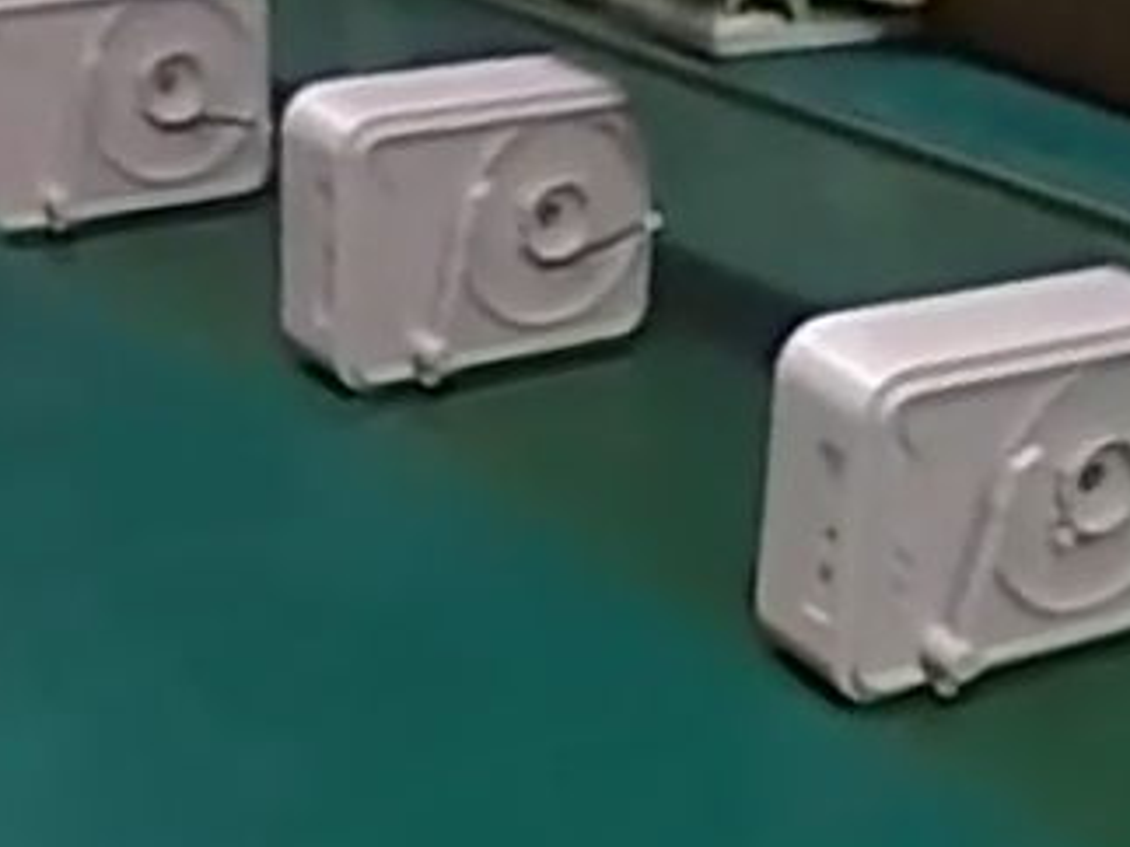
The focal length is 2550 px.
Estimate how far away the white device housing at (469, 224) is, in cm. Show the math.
Opposite edges: (277, 222), (659, 222)
Real span ≈ 13.0 cm
Span in pixels = 659 - 277 = 382 px
Distance from the camera = focal length × real span / span in pixels = 2550 × 13.0 / 382 = 86.8 cm
